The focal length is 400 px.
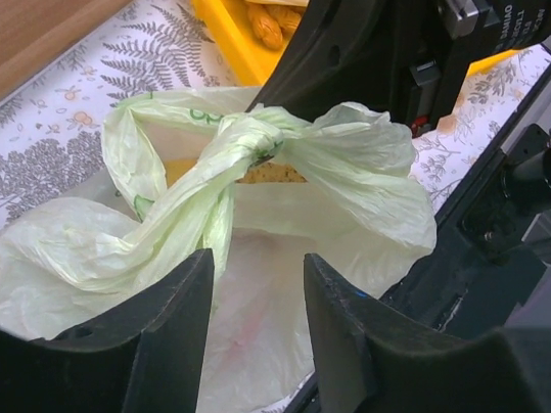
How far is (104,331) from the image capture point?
0.072 meters

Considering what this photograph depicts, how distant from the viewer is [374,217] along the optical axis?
0.191 meters

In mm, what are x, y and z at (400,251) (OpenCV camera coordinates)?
(68, 25, 221)

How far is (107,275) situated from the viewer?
6.59 inches

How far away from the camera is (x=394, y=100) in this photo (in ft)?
0.608

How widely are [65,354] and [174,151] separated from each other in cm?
23.5

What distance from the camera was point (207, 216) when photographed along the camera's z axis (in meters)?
0.160

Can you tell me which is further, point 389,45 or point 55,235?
point 55,235

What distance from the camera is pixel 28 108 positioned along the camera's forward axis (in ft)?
1.184

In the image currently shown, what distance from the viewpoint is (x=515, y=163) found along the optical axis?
48.6 cm

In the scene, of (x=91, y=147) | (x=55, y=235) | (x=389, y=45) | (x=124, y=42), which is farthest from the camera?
(x=124, y=42)

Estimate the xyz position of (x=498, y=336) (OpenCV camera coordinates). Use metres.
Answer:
(0.019, 0.011, 0.034)

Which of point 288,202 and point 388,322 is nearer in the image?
point 388,322

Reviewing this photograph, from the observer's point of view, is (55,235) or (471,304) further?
(471,304)

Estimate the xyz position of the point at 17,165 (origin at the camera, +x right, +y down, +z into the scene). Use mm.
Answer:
(-228, -37, 345)

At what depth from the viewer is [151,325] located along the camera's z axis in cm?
7.7

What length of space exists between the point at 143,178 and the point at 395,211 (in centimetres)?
14.2

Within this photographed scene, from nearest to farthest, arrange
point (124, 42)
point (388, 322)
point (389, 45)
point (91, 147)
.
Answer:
point (388, 322)
point (389, 45)
point (91, 147)
point (124, 42)

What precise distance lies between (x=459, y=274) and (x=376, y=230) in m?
0.296

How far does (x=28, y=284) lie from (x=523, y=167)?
489mm

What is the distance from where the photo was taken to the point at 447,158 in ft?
1.573

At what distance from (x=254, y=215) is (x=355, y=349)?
0.538 feet

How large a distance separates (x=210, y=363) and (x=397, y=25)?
0.257 metres
